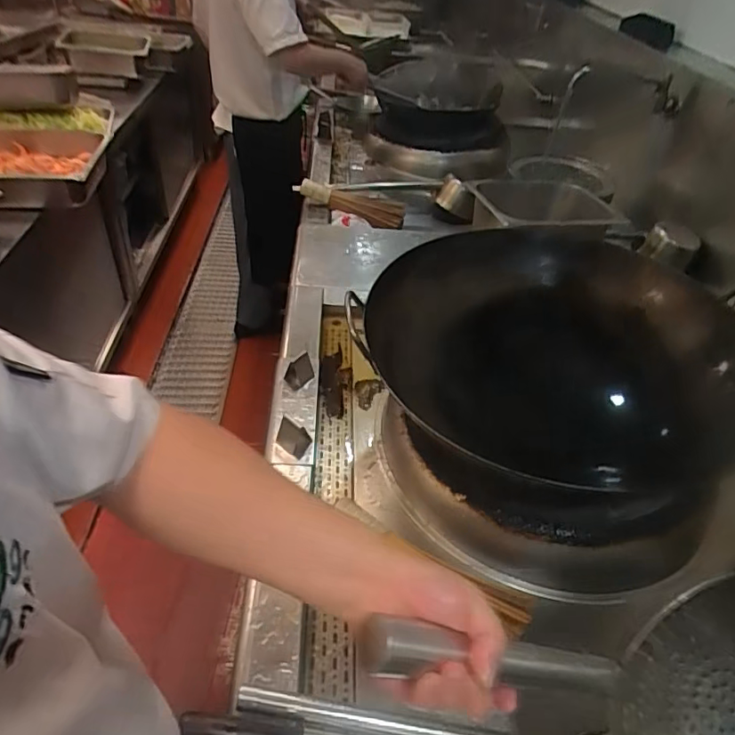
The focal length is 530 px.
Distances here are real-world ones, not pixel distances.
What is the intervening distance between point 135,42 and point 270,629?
225.0 centimetres

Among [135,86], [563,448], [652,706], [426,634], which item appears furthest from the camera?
[135,86]

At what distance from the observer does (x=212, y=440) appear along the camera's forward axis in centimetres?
38.3

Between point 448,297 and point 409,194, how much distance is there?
714 mm

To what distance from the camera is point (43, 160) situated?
1408 mm

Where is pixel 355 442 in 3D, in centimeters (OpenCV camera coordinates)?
(-2.1, 13.2, 93.6)

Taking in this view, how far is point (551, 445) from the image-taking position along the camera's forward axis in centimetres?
72.0

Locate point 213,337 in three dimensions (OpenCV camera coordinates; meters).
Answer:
(-0.658, -0.127, 2.266)

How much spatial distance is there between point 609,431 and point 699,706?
325 mm

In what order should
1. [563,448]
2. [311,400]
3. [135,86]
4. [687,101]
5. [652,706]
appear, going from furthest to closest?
[135,86]
[687,101]
[311,400]
[563,448]
[652,706]

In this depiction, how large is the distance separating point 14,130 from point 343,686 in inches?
64.09

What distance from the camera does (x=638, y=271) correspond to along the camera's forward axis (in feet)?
3.054

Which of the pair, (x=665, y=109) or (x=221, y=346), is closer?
(x=665, y=109)

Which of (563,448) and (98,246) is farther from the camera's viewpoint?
(98,246)

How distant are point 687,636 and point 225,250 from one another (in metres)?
2.619

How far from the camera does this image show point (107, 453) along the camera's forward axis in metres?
0.336

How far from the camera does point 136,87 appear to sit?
6.626 feet

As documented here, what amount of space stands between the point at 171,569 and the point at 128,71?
5.791 feet

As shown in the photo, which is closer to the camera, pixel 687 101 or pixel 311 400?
pixel 311 400

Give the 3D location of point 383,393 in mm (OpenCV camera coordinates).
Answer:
(30, 50, 1010)

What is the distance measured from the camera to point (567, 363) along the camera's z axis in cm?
84.5

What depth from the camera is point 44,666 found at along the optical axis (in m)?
0.254

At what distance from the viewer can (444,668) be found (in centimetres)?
33.0
